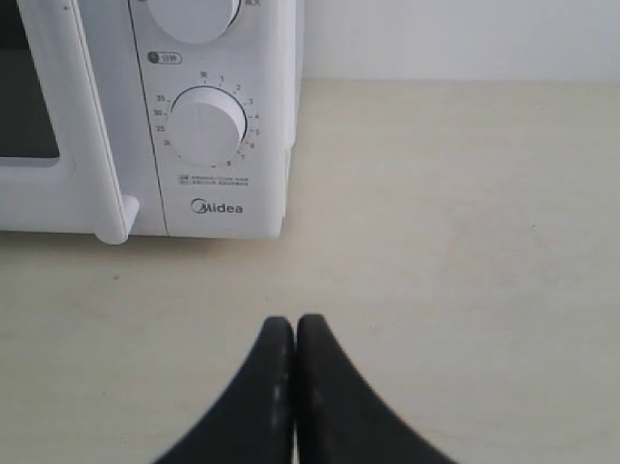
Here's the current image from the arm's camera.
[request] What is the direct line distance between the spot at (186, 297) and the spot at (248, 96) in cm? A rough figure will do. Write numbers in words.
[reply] fourteen centimetres
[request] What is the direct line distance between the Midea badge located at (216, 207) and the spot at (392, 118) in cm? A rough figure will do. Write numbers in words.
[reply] twenty-eight centimetres
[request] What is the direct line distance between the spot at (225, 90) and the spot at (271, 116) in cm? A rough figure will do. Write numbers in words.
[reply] three centimetres
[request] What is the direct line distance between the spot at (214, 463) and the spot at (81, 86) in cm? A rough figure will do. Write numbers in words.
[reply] twenty-six centimetres
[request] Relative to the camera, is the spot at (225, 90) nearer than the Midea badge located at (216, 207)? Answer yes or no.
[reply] yes
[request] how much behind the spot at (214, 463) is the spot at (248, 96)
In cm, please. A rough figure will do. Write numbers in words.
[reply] twenty-five centimetres
